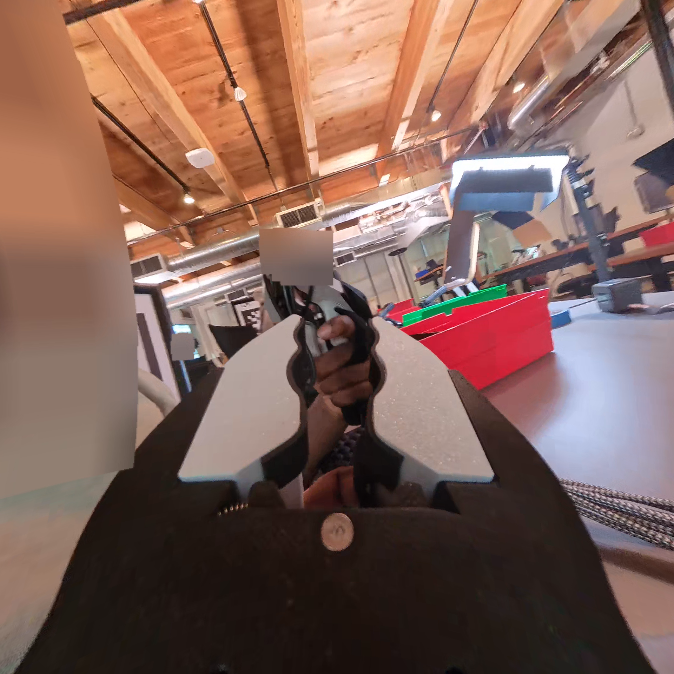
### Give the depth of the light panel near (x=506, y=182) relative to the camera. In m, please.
0.752 m

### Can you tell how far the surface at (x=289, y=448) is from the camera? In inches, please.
2.7 in

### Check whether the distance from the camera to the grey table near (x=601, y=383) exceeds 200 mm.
yep

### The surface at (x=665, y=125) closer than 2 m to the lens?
nope

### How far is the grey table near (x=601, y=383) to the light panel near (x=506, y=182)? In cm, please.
65.1 cm

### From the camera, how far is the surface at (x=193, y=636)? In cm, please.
3.9 cm

